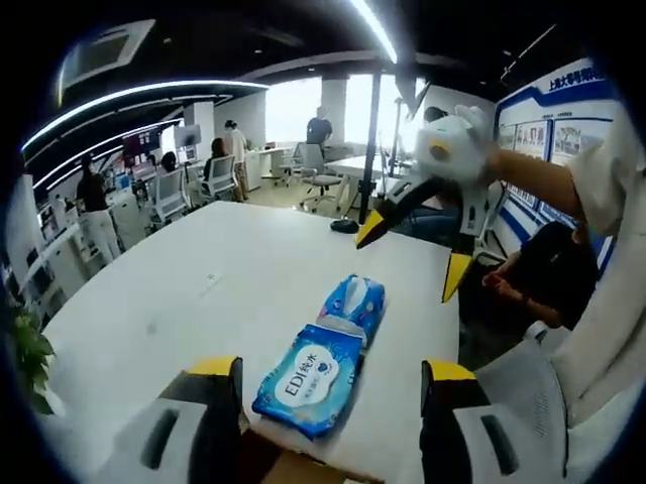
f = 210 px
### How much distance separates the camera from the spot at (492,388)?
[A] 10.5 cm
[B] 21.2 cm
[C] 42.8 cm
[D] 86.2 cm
B

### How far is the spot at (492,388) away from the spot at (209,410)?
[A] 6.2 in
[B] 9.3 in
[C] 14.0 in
C

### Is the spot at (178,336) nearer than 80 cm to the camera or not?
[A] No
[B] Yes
B

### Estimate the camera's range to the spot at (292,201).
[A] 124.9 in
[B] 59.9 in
A

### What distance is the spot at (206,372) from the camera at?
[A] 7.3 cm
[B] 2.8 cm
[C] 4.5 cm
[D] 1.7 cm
A

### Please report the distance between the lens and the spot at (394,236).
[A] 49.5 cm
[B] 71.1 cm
B

